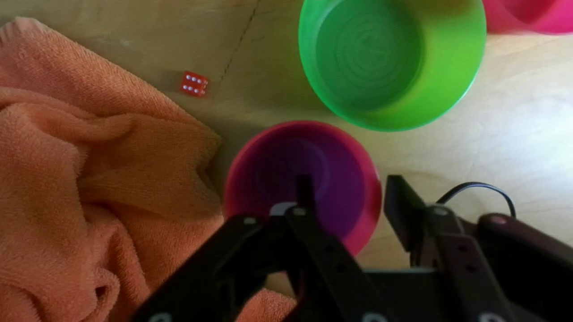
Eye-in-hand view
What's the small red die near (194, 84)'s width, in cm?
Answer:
My estimate is 1.6 centimetres.
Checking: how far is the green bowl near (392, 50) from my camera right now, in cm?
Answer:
25.0 centimetres.
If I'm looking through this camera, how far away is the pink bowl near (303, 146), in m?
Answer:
0.190 metres, roughly.
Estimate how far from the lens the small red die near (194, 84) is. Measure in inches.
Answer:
About 9.1 inches.
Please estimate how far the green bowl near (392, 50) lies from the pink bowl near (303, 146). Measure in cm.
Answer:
About 12.0 centimetres, straight-line.
